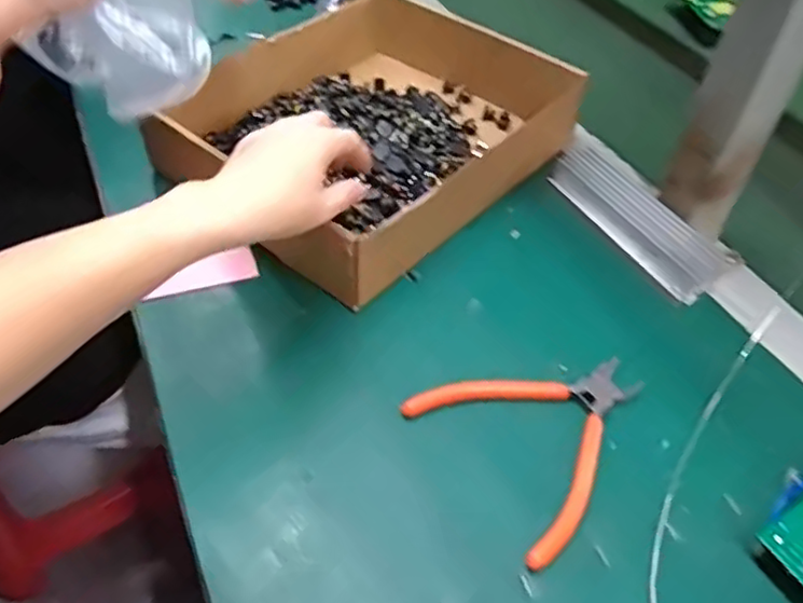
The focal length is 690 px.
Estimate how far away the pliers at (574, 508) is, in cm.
42.6
